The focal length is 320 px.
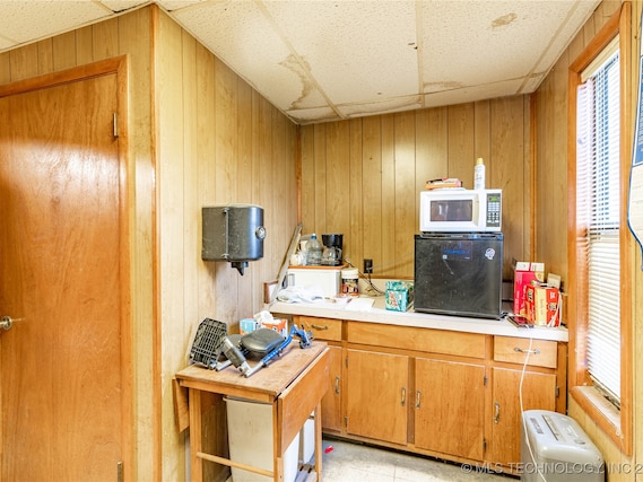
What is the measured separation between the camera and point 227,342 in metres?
1.47

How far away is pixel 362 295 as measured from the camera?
2716 mm

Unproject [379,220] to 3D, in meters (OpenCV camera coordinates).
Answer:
(0.50, -0.18, 2.79)

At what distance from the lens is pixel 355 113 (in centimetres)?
272

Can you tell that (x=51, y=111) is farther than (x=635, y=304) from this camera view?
Yes

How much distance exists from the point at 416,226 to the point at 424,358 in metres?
1.09

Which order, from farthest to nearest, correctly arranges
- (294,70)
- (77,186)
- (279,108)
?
(279,108) → (294,70) → (77,186)

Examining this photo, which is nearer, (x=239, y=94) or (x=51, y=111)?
(x=51, y=111)

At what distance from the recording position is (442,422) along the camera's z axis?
6.64 feet

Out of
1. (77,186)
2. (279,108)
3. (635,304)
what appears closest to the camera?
(635,304)

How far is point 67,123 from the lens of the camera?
1490 millimetres

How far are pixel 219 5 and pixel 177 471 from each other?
2.16m

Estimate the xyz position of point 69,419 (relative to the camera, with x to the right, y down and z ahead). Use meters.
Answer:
(-1.24, 0.88, 1.50)

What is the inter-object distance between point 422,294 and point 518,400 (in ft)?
2.55

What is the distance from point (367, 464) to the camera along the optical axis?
2074 millimetres

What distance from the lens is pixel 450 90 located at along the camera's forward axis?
2.31 meters

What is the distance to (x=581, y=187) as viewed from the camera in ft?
5.68

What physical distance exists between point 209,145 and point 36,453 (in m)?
1.85

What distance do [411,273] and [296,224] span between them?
3.61 feet

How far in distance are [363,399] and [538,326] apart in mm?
1152

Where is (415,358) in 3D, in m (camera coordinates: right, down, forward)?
(0.60, 0.75, 2.07)

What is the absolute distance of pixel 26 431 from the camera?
1.60 metres

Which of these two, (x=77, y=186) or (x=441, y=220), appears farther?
(x=441, y=220)
